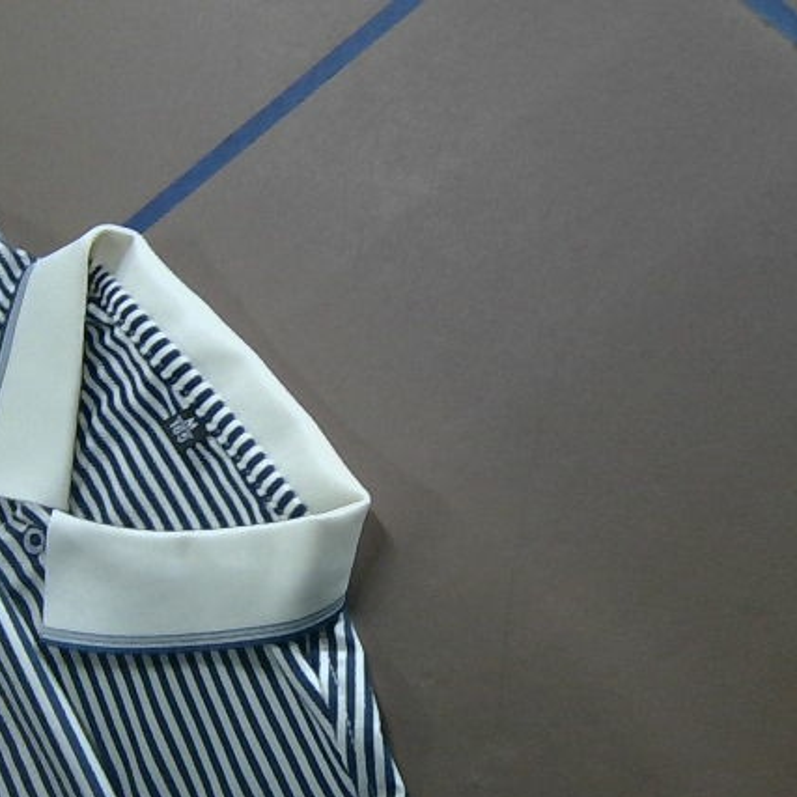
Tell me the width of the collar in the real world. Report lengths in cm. Something like 10.3 cm.
